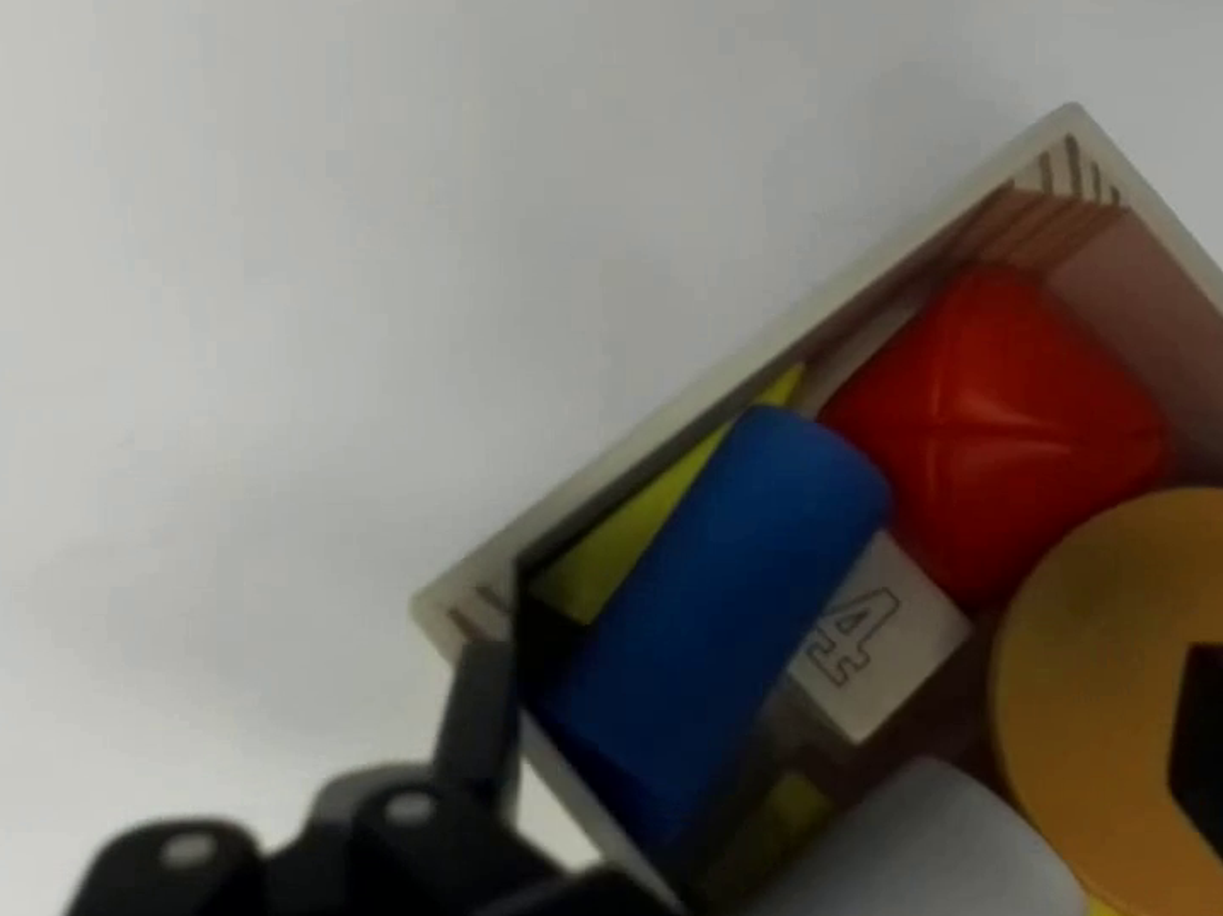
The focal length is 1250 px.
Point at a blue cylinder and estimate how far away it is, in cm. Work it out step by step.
Location: (647, 705)
Opposite edges: (594, 788), (845, 443)
Apparent size = √((845 - 594)² + (788 - 443)²) = 427 px
Real size ≈ 6.3 cm
Distance from the camera = focal length × real size / apparent size = 1250 × 6.3 / 427 = 18.4 cm
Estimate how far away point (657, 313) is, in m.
0.258
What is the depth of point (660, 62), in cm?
26.4
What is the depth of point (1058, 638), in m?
0.180
